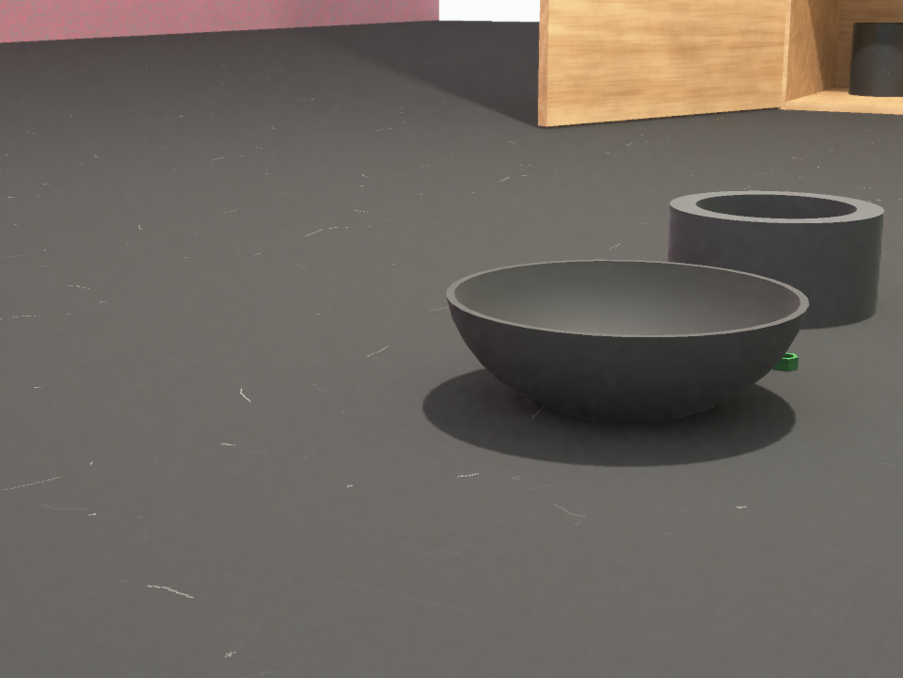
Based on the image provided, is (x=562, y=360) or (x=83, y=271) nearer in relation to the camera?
(x=562, y=360)

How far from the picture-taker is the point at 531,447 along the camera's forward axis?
0.48m

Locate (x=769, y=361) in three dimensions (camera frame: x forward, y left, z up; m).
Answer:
(0.494, -0.110, -0.008)

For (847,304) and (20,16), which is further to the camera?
(20,16)

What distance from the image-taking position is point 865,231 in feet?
2.14

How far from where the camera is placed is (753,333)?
0.47 meters

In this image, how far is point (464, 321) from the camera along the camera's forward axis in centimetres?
50.4

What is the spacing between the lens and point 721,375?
480 mm

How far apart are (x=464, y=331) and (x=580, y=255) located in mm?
321

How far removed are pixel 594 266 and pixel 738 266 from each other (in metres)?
0.09

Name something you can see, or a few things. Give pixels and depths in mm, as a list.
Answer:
- nut [787,363]: 577 mm
- bowl [625,307]: 586 mm

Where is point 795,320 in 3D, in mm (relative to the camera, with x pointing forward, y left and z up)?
(493, -119, 6)

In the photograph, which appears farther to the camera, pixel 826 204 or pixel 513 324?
pixel 826 204

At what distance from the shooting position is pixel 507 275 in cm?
57.4

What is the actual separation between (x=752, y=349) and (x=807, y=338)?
16.2cm

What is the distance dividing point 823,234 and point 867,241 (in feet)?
0.09

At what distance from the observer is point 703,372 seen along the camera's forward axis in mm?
476

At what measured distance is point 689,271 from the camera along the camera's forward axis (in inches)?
22.85
